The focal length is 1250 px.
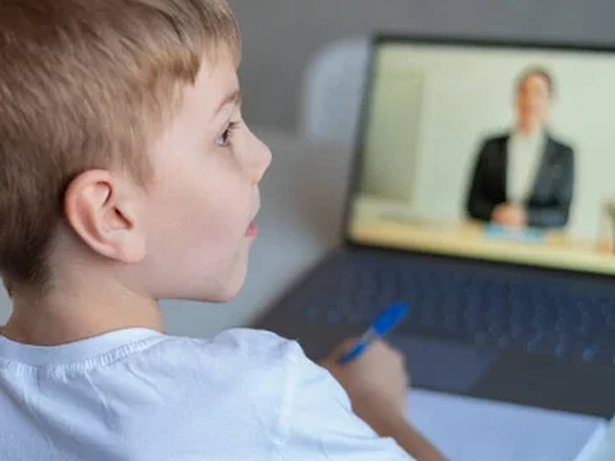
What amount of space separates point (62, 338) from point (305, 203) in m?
0.76

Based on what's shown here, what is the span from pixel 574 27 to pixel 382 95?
3.98ft

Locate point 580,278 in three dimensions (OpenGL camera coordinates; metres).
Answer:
(0.28, -0.05, -1.29)

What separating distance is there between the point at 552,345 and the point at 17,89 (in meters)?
0.61

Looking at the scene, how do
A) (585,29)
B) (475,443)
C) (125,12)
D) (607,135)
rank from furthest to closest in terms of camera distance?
(585,29) → (607,135) → (475,443) → (125,12)

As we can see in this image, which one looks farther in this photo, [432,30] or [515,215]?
[432,30]

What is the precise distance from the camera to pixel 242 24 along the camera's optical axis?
274cm

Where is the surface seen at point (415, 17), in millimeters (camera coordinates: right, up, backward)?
(225, 445, -2627)

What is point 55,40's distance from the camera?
2.31 feet

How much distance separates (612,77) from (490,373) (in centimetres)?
40

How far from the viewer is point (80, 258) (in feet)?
2.49

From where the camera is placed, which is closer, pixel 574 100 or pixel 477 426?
pixel 477 426

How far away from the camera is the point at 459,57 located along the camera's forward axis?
1.39 meters

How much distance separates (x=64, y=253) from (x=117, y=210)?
50 millimetres

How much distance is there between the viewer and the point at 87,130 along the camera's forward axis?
72 centimetres

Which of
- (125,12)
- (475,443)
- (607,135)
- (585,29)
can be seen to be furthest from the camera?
(585,29)

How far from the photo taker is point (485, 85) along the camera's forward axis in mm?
1364

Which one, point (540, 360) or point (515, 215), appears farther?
point (515, 215)

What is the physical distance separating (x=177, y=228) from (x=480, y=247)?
0.63m

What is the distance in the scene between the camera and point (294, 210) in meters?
1.49

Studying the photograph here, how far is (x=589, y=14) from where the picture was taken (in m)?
2.49

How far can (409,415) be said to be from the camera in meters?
1.02

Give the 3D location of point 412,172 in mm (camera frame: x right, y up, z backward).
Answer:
(115, 64, -1382)
